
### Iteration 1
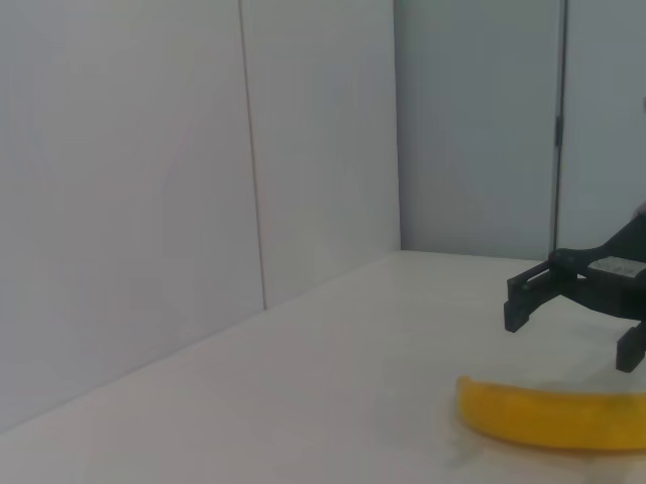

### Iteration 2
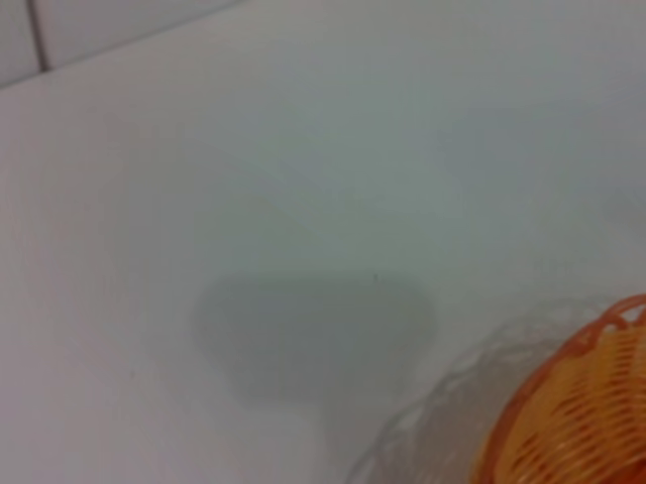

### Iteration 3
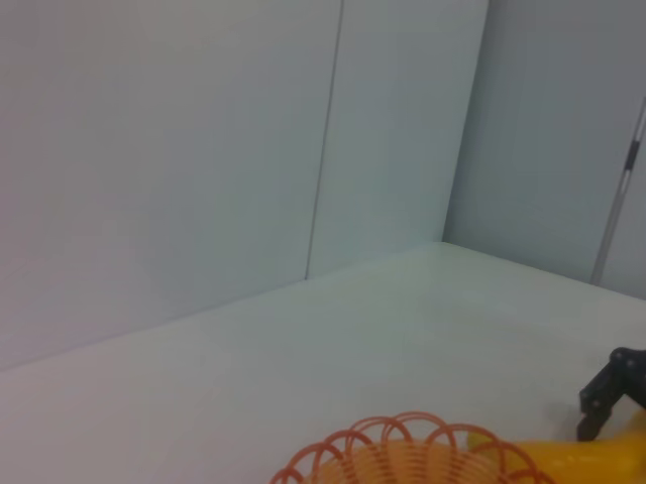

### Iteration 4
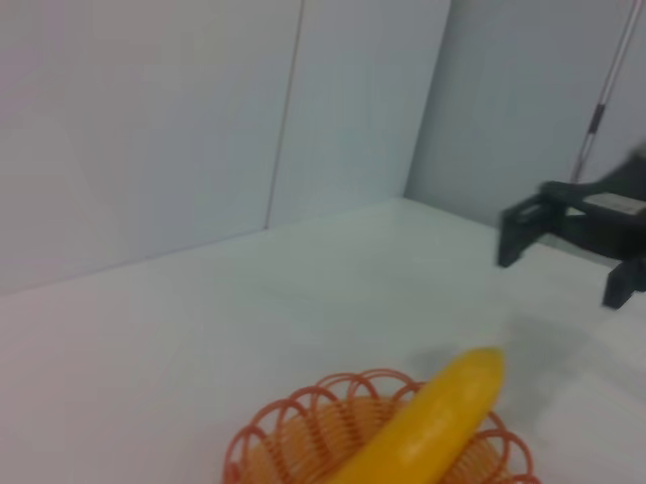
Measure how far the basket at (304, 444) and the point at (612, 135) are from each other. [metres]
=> 0.756 metres
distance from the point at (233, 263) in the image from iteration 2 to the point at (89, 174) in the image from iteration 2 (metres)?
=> 0.088 metres
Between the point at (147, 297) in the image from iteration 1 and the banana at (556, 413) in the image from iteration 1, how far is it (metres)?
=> 0.372 metres
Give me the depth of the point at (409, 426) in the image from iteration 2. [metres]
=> 0.259 metres
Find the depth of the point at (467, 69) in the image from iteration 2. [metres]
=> 0.408 metres
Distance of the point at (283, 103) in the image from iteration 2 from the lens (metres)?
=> 0.362 metres
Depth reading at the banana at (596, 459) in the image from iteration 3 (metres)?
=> 0.419 metres
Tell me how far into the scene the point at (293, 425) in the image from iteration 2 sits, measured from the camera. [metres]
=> 0.251 metres
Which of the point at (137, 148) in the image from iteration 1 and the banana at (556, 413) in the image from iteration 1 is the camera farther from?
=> the point at (137, 148) in the image from iteration 1
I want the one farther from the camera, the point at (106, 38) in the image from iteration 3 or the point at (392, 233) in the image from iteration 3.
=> the point at (392, 233) in the image from iteration 3
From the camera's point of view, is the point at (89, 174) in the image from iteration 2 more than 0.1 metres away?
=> yes
